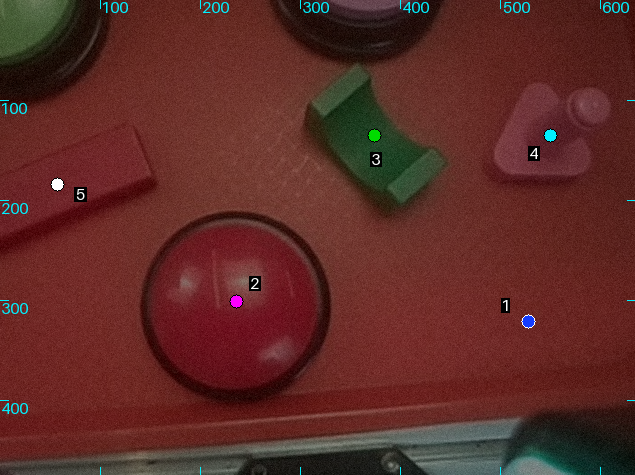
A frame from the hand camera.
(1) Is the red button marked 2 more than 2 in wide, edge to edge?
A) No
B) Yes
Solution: B
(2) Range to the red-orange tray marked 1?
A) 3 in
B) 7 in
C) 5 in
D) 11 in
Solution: D
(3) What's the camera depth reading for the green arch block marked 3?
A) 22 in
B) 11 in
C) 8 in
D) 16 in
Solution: B
